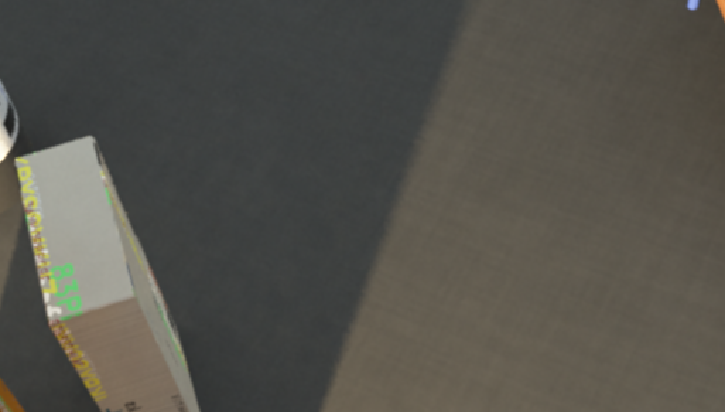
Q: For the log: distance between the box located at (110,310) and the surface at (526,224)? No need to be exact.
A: 30 centimetres
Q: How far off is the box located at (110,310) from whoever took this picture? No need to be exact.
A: 50 centimetres
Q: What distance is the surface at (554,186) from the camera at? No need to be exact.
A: 73 centimetres
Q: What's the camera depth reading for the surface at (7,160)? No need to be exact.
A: 73 centimetres
